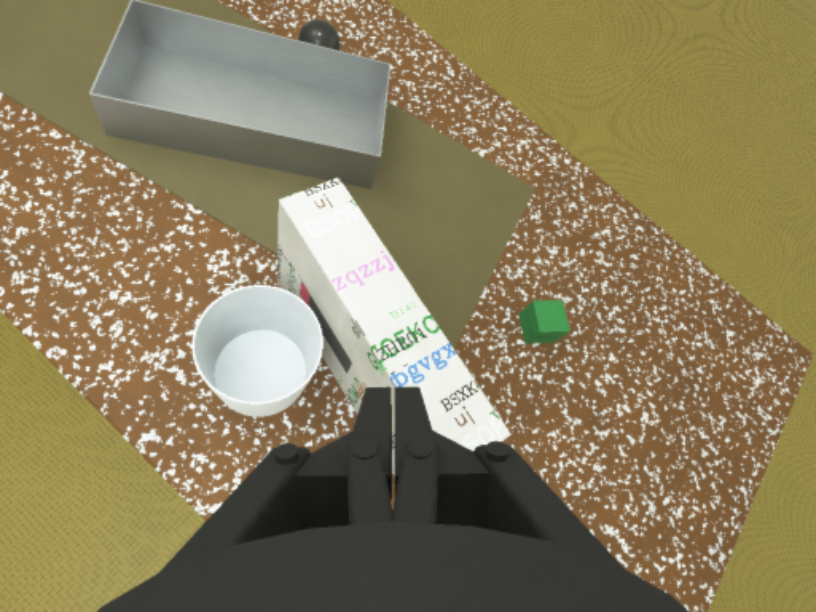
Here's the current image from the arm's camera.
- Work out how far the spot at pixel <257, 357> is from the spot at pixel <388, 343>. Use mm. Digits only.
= 151
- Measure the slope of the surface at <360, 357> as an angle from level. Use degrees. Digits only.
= 90
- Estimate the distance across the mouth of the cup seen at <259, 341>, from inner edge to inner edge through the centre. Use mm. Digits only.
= 84
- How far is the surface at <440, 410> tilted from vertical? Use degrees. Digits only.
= 90
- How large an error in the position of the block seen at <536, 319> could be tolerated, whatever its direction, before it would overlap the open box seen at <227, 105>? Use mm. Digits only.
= 191
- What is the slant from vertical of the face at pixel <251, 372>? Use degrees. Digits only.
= 90
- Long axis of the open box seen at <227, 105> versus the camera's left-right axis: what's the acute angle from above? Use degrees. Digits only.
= 4
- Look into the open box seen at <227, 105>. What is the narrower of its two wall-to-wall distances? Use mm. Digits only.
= 118
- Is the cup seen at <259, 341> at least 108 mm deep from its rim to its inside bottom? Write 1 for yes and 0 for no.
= 0
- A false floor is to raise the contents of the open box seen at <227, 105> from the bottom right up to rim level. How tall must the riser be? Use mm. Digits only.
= 48
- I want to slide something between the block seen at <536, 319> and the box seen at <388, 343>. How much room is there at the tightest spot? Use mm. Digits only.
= 127
